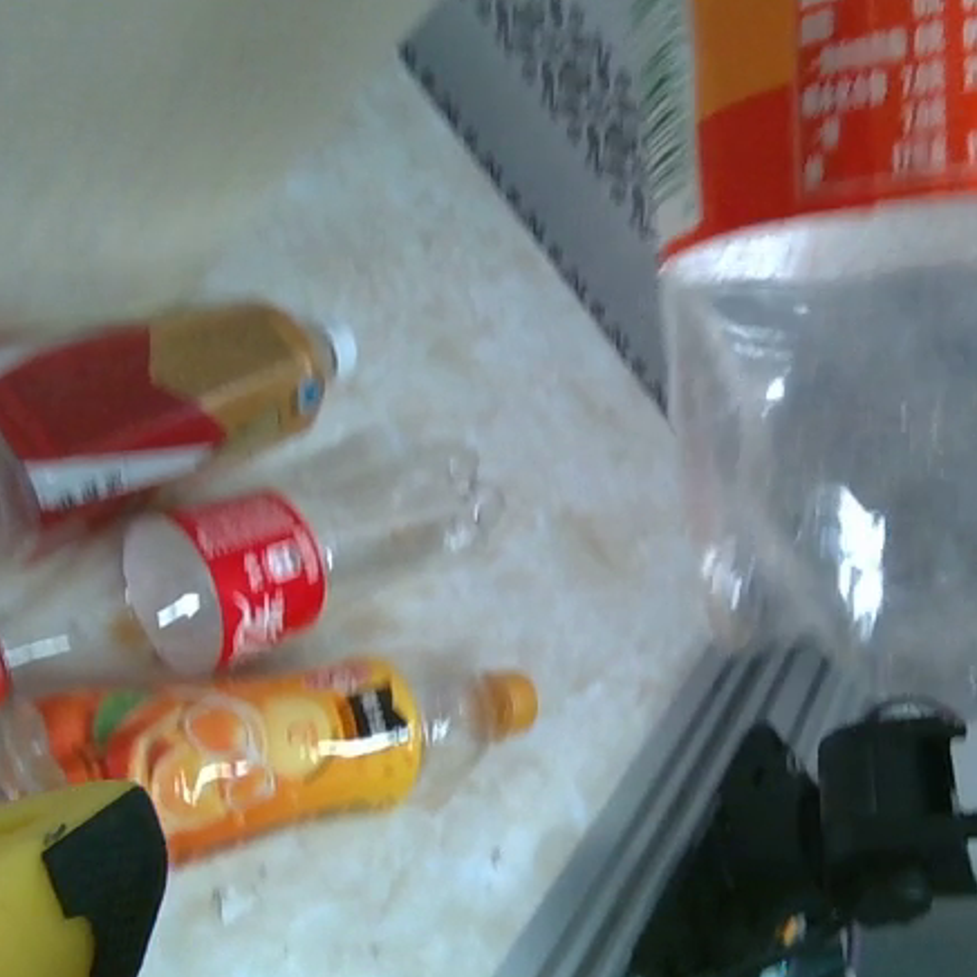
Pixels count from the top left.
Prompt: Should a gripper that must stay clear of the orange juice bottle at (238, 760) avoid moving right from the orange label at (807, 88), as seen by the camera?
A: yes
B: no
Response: B: no

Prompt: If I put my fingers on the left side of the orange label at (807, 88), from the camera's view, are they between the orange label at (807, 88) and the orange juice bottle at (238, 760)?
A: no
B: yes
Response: B: yes

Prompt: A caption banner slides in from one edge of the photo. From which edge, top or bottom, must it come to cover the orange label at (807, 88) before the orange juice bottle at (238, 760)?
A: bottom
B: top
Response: B: top

